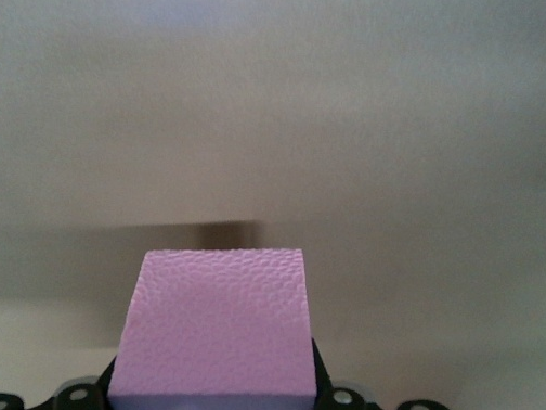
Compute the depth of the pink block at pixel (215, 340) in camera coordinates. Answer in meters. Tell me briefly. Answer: I'd say 0.122m.
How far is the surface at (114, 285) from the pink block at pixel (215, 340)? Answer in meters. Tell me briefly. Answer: Straight line: 0.091m.
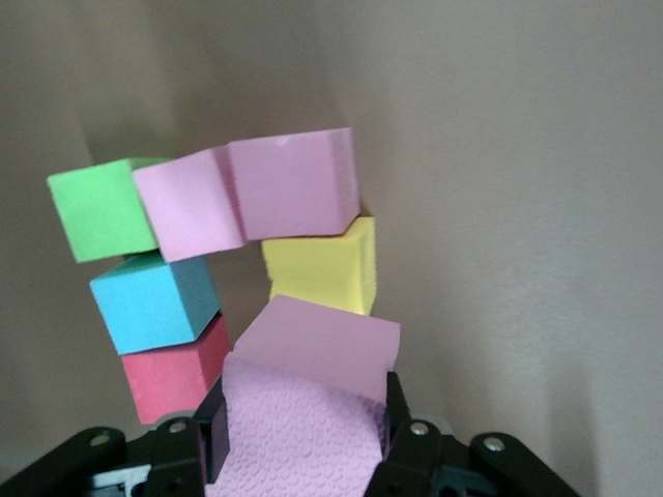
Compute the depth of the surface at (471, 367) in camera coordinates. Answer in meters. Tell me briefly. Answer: I'd say 0.306m.
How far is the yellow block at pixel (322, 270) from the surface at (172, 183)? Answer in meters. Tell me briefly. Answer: Straight line: 0.107m.
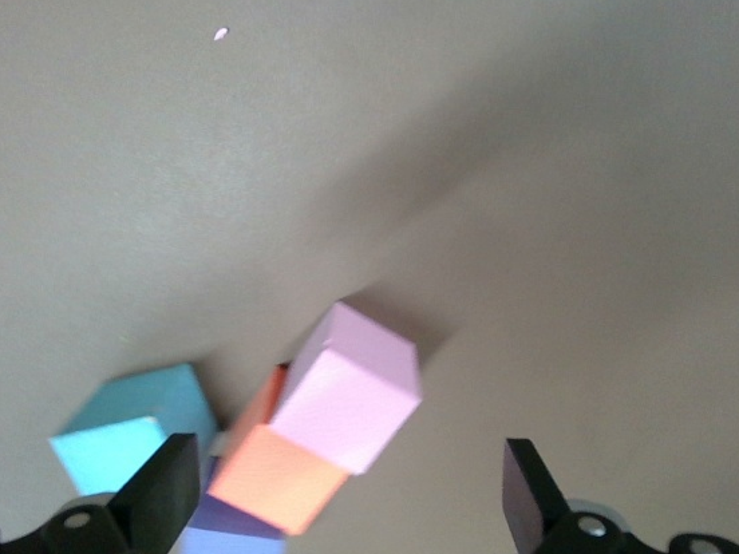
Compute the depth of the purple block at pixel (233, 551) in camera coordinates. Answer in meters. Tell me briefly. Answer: I'd say 0.319m.
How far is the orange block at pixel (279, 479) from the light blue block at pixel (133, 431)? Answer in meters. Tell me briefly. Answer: Straight line: 0.085m.
